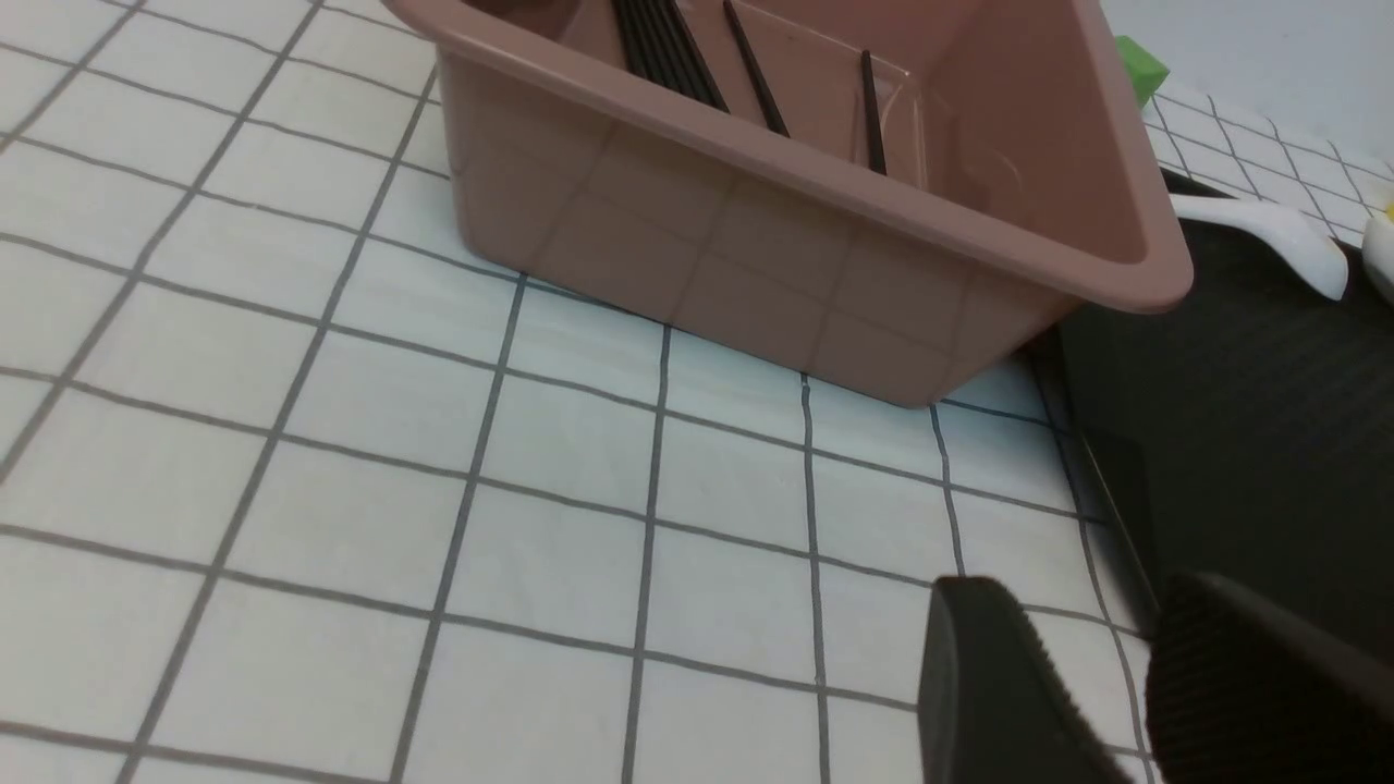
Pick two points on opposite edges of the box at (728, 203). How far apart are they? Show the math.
Actual span ≈ 19.7 cm
Endpoints: (455, 203), (1171, 203)
Span in pixels = 1171 − 455 = 716 px
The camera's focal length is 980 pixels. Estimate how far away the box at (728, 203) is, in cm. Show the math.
Depth = focal length × actual span / span in pixels = 980 × 19.7 / 716 = 27.0 cm
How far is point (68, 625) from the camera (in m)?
0.190
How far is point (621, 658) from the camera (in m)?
0.229
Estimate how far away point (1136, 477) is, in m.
0.327
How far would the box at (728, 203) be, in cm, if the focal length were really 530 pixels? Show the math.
Depth = focal length × actual span / span in pixels = 530 × 19.7 / 716 = 14.6 cm
